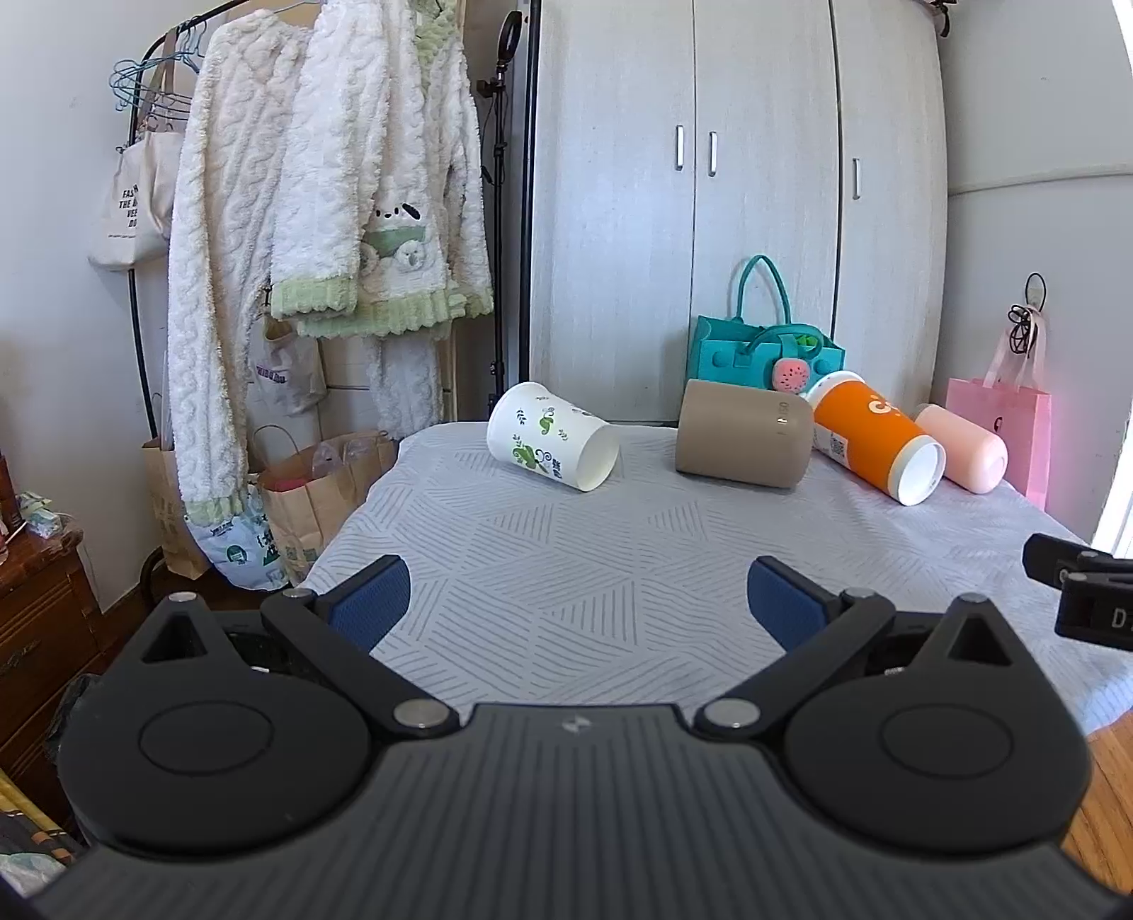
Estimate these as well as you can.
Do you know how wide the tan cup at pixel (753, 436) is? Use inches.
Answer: 2.8
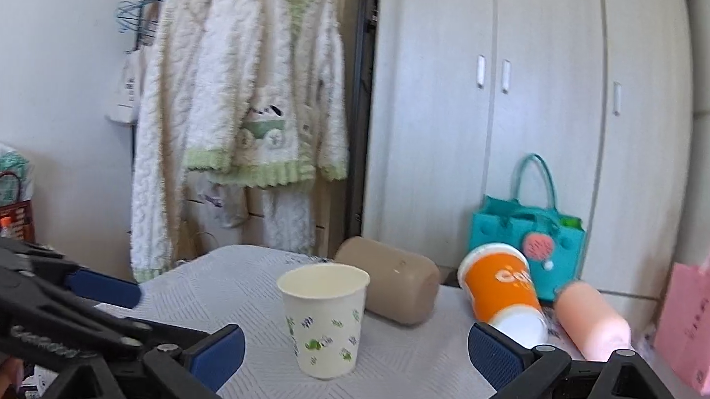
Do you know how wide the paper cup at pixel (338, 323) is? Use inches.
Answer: 2.4
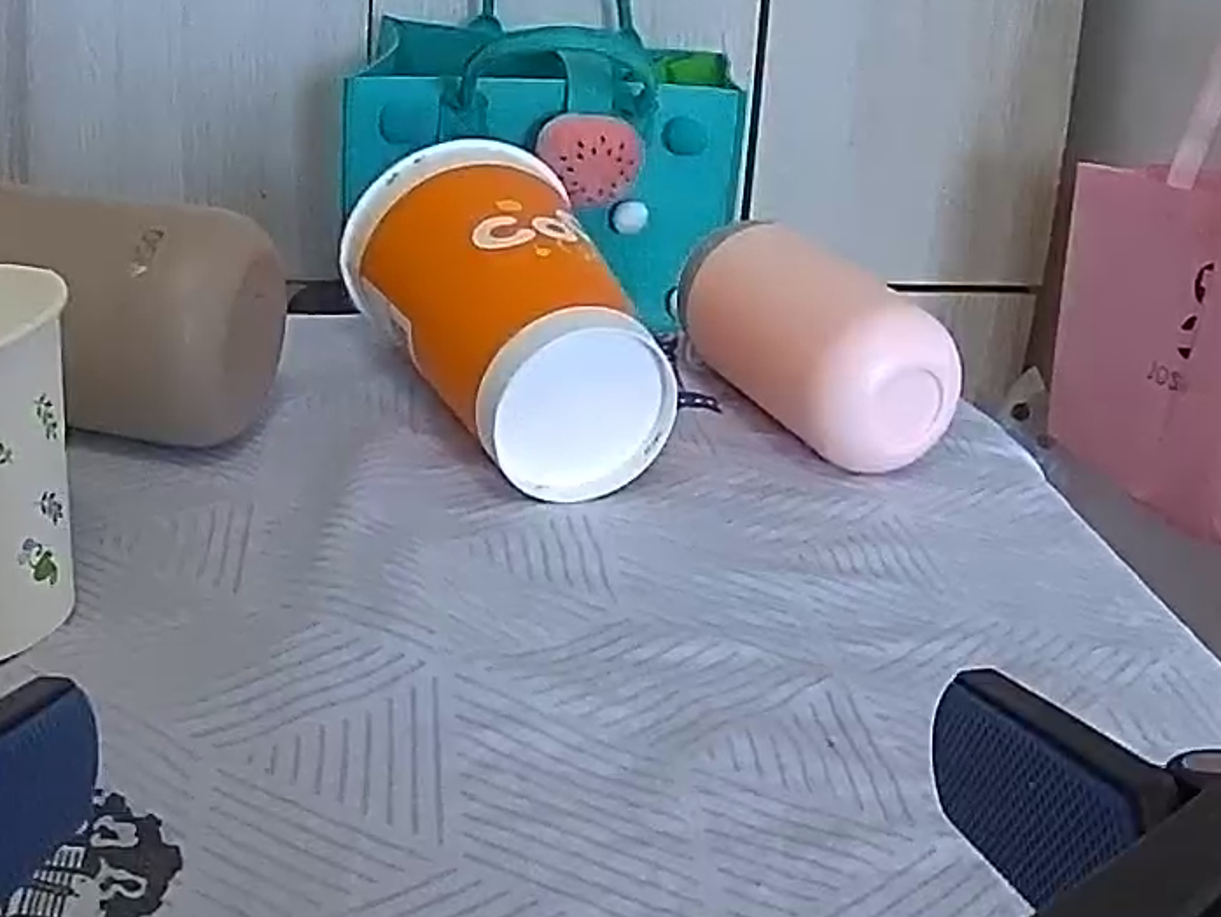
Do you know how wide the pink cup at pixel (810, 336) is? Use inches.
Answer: 2.3
